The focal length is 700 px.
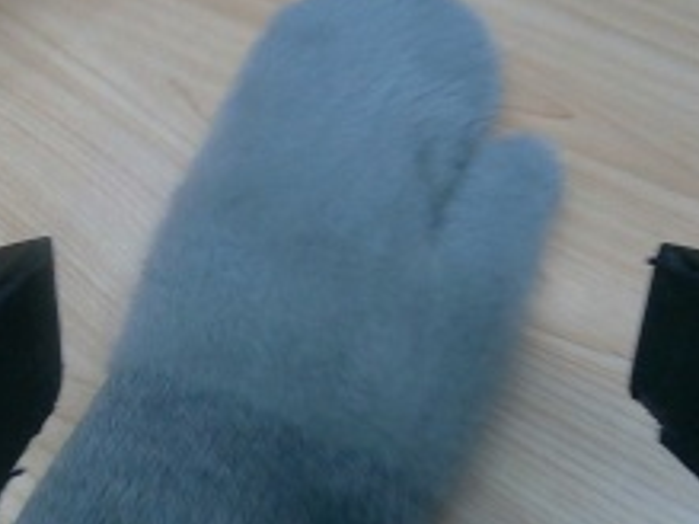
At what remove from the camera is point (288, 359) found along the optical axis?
157 millimetres

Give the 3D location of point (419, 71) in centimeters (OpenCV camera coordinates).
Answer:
(2.0, -5.6, 20.7)

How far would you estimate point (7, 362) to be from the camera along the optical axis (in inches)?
2.96

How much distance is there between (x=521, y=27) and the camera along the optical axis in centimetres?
26.3

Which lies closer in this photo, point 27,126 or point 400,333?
point 400,333

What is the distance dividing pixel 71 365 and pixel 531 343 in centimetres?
12.6

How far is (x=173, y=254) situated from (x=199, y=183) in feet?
0.078

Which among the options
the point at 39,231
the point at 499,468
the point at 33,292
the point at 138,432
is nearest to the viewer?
the point at 33,292

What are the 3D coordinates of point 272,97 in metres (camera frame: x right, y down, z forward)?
(-0.023, -0.048, 0.201)

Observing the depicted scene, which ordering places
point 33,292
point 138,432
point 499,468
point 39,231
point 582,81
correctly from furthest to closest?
1. point 582,81
2. point 39,231
3. point 499,468
4. point 138,432
5. point 33,292

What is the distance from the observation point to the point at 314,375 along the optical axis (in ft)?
0.510

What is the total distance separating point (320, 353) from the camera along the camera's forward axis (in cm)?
15.8

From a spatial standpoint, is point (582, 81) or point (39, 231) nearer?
point (39, 231)

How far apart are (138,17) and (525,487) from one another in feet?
0.684

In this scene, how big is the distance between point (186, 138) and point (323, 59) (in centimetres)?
5.4

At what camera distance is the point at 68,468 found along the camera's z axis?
144 mm

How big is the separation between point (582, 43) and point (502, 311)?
0.135m

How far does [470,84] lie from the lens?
0.210 metres

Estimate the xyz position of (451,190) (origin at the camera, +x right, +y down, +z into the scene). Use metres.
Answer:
(0.027, -0.019, 0.188)

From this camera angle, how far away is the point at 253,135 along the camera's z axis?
0.193m

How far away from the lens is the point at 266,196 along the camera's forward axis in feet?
0.595

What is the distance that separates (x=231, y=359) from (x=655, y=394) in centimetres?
9.2

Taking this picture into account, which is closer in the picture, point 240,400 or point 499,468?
point 240,400
